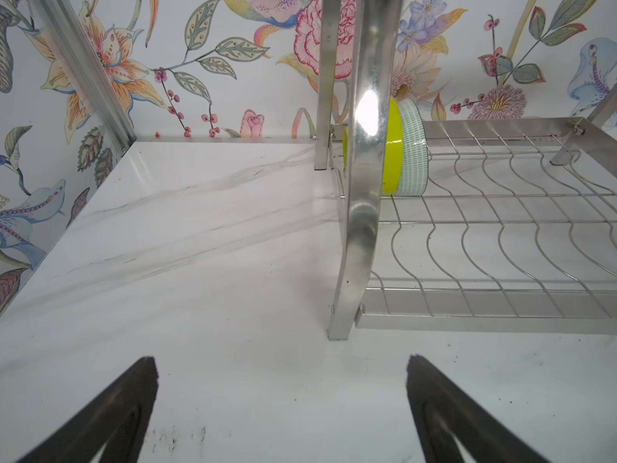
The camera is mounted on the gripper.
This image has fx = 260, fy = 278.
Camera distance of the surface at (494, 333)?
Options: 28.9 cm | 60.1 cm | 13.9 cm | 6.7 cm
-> 28.9 cm
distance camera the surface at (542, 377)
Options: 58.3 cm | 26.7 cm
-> 26.7 cm
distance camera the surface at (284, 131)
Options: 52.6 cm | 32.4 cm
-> 52.6 cm
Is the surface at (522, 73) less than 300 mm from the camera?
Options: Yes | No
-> No
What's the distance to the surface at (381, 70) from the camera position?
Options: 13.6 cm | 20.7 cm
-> 13.6 cm
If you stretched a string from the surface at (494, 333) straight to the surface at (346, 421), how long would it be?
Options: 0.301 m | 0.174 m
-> 0.174 m
